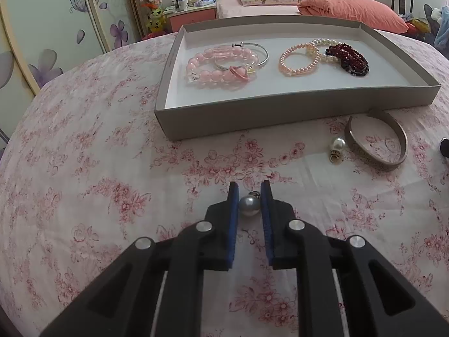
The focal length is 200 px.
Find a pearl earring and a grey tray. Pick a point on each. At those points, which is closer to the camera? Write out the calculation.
Pearl earring: pixel (249, 206), depth ≈ 11.8 cm
Grey tray: pixel (282, 115), depth ≈ 15.5 cm
Depths: 11.8 < 15.5
Closer: pearl earring
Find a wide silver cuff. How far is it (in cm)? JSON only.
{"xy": [376, 139], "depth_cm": 15.3}
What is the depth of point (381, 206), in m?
0.115
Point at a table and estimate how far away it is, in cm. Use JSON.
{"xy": [88, 188], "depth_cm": 12.8}
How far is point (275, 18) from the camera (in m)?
0.276
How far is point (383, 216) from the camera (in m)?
0.110
